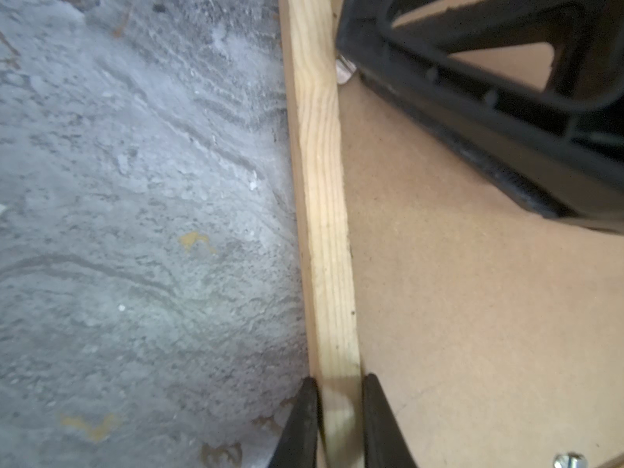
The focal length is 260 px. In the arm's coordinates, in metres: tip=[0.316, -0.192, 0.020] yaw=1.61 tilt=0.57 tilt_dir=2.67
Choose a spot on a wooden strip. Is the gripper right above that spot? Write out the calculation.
Wooden strip: pixel (304, 15)
Spot straight below the gripper: (338, 391)
Offset right in the picture ≈ -0.013 m
Offset up in the picture ≈ 0.122 m
Picture right, in the arm's axes = (cos(yaw), sin(yaw)) = (cos(1.61), sin(1.61)) = (-0.039, 0.999)
Picture up, in the arm's axes = (-sin(yaw), cos(yaw)) = (-0.999, -0.039)
Move = offset right * picture right + offset up * picture up = -0.013 * (-0.039, 0.999) + 0.122 * (-0.999, -0.039) = (-0.121, -0.018) m
Target = tip + move = (0.316, -0.192) + (-0.121, -0.018) = (0.195, -0.210) m
Distance to move = sqrt((-0.121)^2 + (-0.018)^2) = 0.122 m
Lined up (within 0.02 m)? 0.122 >= 0.02, so no
